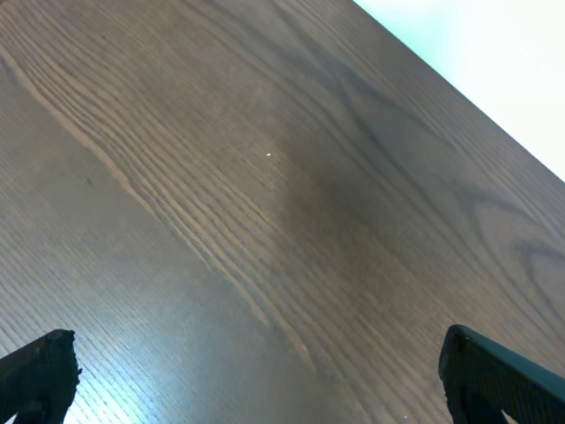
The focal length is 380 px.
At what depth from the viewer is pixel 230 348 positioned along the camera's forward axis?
364mm

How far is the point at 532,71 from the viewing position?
398 mm

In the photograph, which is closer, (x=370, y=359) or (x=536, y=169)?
(x=370, y=359)

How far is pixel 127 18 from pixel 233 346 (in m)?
0.381

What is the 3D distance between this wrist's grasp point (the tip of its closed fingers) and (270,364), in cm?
29.6

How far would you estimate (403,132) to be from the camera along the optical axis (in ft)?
1.498

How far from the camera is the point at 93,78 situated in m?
0.400

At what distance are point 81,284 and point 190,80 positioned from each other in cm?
24.4

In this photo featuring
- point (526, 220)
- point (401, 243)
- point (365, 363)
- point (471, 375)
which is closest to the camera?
point (471, 375)

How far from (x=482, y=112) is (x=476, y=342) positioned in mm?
469

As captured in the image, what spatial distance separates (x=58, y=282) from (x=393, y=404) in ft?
1.136

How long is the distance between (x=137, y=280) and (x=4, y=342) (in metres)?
0.129

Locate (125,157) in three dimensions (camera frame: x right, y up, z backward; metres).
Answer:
(-0.164, 0.057, -0.386)

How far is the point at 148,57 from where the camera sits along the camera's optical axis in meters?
0.418

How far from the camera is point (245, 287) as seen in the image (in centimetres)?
38.0

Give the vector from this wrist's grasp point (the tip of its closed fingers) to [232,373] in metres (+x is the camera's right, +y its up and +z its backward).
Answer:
(-0.039, -0.120, -0.264)

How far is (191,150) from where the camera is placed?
402 millimetres

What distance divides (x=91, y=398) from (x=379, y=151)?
1.269 feet

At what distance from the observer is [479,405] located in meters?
0.085

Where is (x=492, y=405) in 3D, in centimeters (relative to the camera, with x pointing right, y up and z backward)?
(4.4, -4.1, -8.4)

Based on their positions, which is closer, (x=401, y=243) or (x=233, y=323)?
(x=233, y=323)

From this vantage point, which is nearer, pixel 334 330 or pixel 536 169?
pixel 334 330

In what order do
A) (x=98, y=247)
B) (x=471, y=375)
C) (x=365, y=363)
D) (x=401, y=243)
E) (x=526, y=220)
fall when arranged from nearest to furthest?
(x=471, y=375)
(x=98, y=247)
(x=365, y=363)
(x=401, y=243)
(x=526, y=220)

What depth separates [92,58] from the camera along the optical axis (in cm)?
40.5

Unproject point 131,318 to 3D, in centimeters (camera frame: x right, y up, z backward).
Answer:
(-14.4, -10.1, -35.2)

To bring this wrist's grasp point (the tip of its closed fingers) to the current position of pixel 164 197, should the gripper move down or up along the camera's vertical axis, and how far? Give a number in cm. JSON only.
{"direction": "up", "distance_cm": 4.9}

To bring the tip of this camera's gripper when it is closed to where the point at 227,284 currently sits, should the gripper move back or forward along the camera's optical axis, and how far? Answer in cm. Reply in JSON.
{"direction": "forward", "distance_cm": 28.3}
